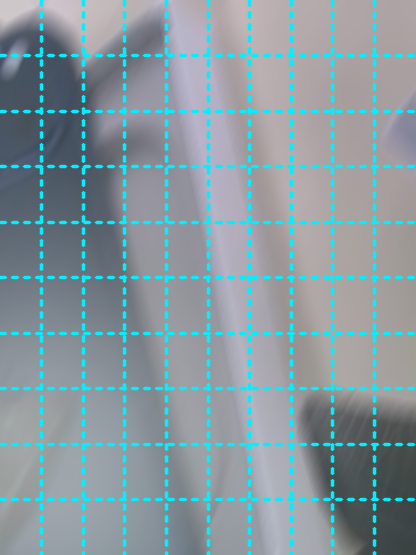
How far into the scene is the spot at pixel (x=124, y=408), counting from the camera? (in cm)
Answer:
roughly 16 cm
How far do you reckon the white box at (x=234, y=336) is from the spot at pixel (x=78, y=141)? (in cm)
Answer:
roughly 7 cm
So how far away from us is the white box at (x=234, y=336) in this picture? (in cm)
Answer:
roughly 18 cm
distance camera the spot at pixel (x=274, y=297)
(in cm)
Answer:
roughly 20 cm
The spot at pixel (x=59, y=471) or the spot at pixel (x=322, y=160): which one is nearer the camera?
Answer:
the spot at pixel (x=59, y=471)
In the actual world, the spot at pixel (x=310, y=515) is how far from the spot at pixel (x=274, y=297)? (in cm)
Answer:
roughly 6 cm
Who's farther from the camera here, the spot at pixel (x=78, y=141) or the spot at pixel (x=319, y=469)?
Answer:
the spot at pixel (x=78, y=141)
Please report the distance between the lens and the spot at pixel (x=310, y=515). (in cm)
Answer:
roughly 18 cm
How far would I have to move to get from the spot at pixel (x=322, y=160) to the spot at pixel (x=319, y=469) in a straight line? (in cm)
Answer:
roughly 12 cm
